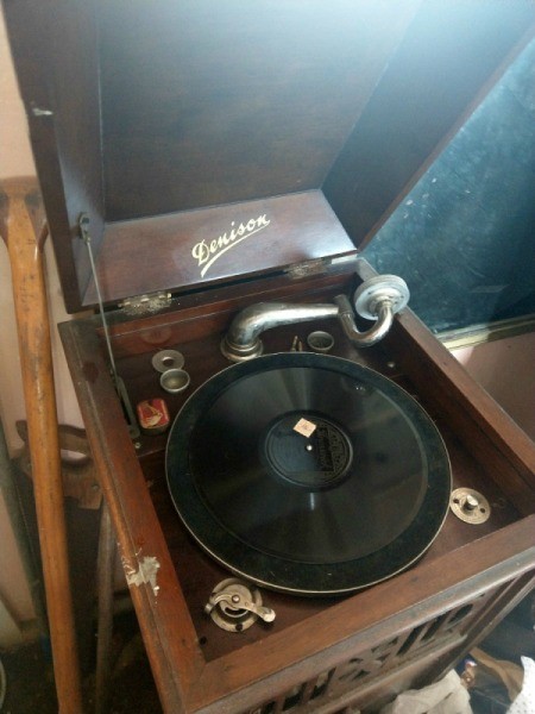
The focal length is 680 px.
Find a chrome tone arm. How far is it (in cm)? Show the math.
Pixel: (288, 313)
Endpoints: (224, 339), (407, 296)
Apparent size = √((407 - 224)² + (339 - 296)²) = 188 px
Actual size ≈ 22.5 cm
Depth = focal length × actual size / apparent size = 680 × 22.5 / 188 = 81.4 cm
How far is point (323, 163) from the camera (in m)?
0.822
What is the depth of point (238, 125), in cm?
71.1
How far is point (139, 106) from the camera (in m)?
0.649
